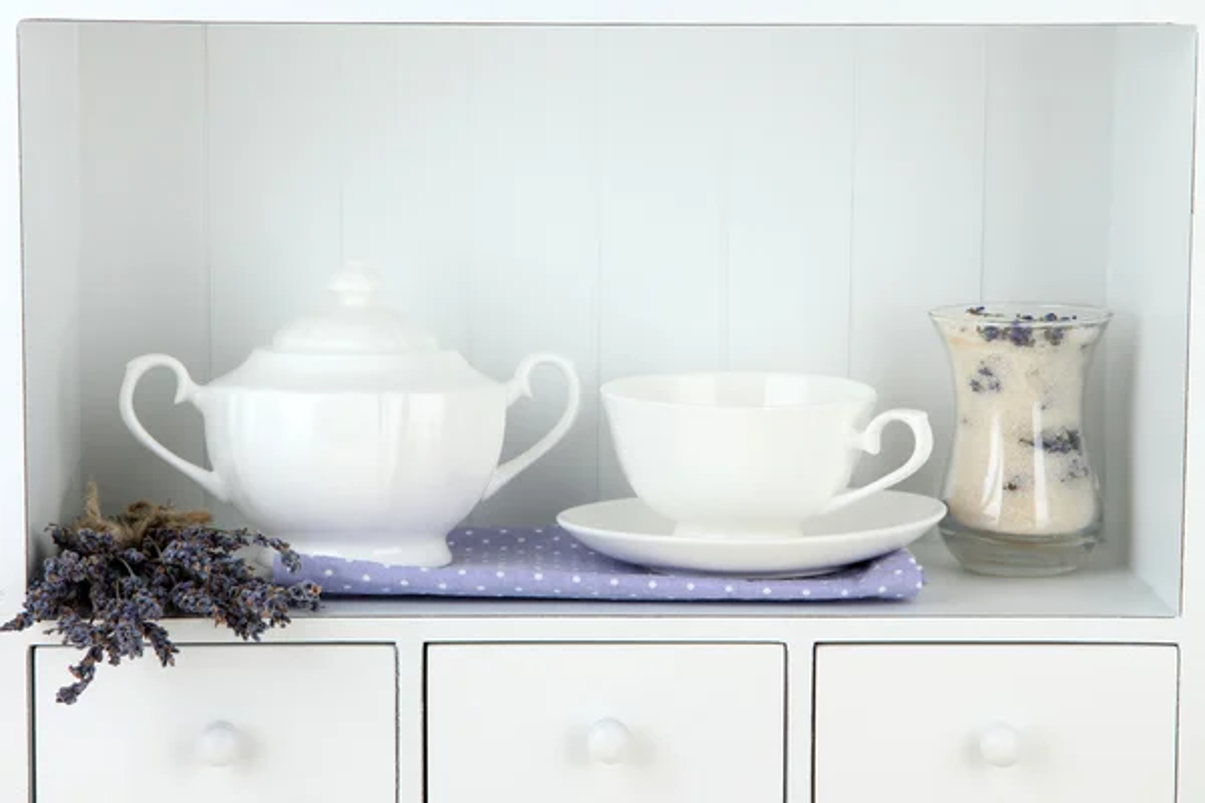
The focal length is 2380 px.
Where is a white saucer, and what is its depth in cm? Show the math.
Position in the image: (754, 555)
Endpoints: (557, 522), (942, 514)
Apparent size = √((942 − 557)² + (522 − 514)²) = 385 px
True size ≈ 14.9 cm
Depth = focal length × true size / apparent size = 2380 × 14.9 / 385 = 92.1 cm
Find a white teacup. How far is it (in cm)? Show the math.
Position in the image: (750, 448)
Endpoints: (613, 440), (930, 448)
Apparent size = √((930 − 613)² + (448 − 440)²) = 317 px
True size ≈ 12.2 cm
Depth = focal length × true size / apparent size = 2380 × 12.2 / 317 = 91.6 cm
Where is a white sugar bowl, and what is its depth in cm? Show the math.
Position in the image: (354, 430)
Endpoints: (125, 422), (559, 438)
Apparent size = √((559 − 125)² + (438 − 422)²) = 434 px
True size ≈ 16.8 cm
Depth = focal length × true size / apparent size = 2380 × 16.8 / 434 = 92.1 cm
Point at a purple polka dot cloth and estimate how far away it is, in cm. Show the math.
Position in the image: (593, 575)
Endpoints: (274, 569), (918, 587)
Apparent size = √((918 − 274)² + (587 − 569)²) = 644 px
True size ≈ 24.5 cm
Depth = focal length × true size / apparent size = 2380 × 24.5 / 644 = 90.5 cm
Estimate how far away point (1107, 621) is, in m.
0.88
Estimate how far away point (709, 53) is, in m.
1.04
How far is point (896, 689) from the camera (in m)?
0.88
